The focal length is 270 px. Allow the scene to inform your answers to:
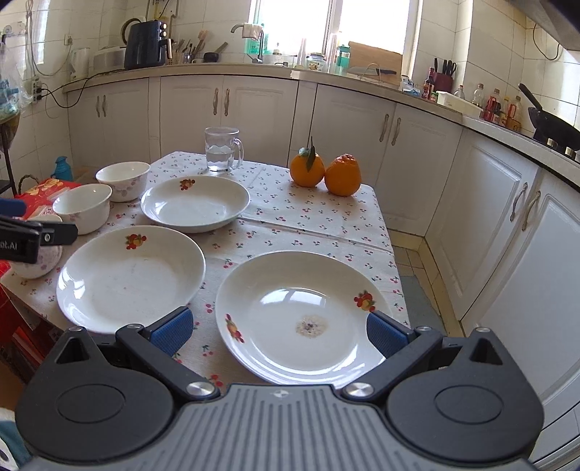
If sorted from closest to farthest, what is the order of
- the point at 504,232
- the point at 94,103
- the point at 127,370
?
the point at 127,370 < the point at 504,232 < the point at 94,103

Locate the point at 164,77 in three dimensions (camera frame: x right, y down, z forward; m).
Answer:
(-0.633, -0.926, 1.141)

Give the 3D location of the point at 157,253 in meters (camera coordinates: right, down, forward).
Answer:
(-0.165, 0.006, 0.332)

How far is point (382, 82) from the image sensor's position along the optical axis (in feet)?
4.34

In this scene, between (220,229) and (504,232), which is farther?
(504,232)

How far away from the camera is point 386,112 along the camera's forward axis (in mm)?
1099

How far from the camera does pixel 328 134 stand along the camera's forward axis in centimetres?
122.4

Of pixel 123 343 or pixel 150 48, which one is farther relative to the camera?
pixel 150 48

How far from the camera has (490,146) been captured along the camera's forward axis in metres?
0.80

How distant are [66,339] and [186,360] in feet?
0.59

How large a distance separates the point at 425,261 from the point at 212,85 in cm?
146.9

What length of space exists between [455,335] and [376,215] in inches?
30.23

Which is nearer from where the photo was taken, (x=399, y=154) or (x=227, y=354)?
(x=227, y=354)

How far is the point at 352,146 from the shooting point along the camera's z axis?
123.5 cm

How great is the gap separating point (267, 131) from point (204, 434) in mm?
1373

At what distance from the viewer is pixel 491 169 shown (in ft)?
2.65

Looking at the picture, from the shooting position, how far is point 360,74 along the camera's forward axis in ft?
4.31

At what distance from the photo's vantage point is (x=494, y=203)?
0.78 meters

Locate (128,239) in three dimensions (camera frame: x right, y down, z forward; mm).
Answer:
(-210, -13, 328)

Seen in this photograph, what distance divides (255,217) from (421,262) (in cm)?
126.0

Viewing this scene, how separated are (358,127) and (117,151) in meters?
1.46

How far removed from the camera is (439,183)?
4.039ft

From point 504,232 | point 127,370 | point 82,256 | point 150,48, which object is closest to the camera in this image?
point 127,370
